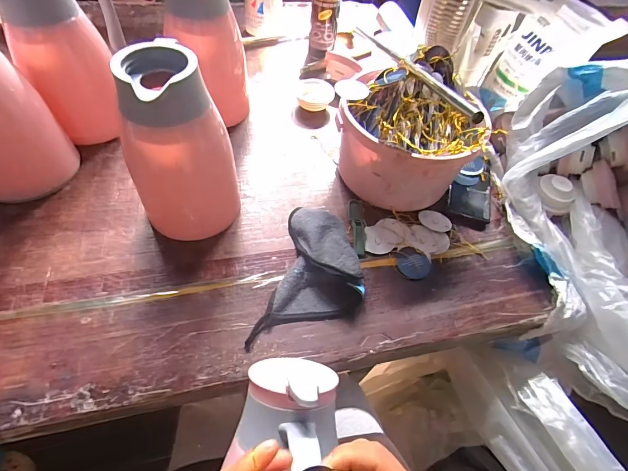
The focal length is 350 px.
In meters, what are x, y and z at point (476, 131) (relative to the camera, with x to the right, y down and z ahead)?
(0.232, -0.148, 0.494)

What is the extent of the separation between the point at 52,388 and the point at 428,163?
0.516 metres

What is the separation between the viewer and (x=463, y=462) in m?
0.700

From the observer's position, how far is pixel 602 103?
1.630 feet

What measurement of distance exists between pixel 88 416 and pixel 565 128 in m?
0.735

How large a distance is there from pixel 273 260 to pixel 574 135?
47.7cm

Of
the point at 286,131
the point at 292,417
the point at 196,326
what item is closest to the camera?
the point at 292,417

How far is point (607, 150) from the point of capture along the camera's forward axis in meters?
0.608

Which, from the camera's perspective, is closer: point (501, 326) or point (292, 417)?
point (292, 417)

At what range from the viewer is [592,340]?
495 mm

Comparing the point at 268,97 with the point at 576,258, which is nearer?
the point at 576,258

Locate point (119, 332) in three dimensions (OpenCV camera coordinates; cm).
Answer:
(-23.5, 11.7, 41.8)

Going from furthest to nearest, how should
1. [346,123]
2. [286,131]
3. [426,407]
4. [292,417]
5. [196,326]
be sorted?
1. [286,131]
2. [426,407]
3. [346,123]
4. [196,326]
5. [292,417]

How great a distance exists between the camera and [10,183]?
49.6 centimetres

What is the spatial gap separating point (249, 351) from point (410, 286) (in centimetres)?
23.9

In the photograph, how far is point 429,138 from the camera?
1.631 ft

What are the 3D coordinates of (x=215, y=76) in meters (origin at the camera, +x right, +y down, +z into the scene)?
(-0.171, -0.275, 0.597)

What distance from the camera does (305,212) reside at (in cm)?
52.1

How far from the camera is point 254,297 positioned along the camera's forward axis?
1.510ft

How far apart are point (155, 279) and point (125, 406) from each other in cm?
15.2

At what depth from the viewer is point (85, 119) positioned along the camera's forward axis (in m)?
0.572

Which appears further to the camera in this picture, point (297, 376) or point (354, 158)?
point (354, 158)

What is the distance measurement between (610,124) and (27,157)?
818mm
